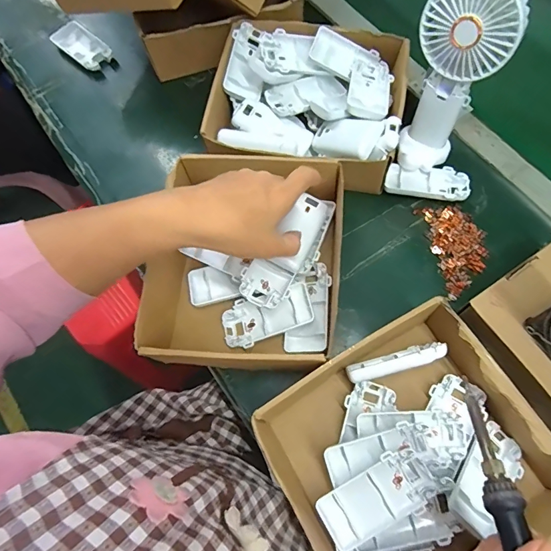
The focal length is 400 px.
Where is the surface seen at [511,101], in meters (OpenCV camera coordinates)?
(0.315, -0.232, 0.520)

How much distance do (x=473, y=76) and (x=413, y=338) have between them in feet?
0.856

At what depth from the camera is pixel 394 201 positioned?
46.9 cm

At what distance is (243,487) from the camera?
0.339 meters

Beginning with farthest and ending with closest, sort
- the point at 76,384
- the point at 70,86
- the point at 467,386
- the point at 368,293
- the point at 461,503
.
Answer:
the point at 76,384 → the point at 70,86 → the point at 368,293 → the point at 467,386 → the point at 461,503

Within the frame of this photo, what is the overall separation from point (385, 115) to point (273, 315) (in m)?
0.243

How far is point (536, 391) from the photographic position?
13.84 inches

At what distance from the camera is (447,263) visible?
16.99 inches

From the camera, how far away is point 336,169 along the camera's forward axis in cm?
41.8

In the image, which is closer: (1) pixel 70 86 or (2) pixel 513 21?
(2) pixel 513 21

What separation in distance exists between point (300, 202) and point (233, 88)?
171 mm

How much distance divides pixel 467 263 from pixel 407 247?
0.066 metres

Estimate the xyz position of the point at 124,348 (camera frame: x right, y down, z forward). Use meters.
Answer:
(-0.285, 0.139, 0.792)

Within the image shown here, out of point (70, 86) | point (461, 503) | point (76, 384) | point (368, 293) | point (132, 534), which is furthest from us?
point (76, 384)

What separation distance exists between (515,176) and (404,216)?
0.146 meters

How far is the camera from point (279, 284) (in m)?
0.415

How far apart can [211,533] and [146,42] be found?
0.527 metres

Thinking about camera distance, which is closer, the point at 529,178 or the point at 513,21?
the point at 513,21

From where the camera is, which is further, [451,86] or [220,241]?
[451,86]

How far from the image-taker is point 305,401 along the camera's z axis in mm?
399

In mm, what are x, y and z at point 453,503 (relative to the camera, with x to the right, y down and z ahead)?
(145, 185, 317)

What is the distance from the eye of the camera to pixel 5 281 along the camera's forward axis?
1.034 feet

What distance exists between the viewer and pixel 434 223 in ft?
1.472
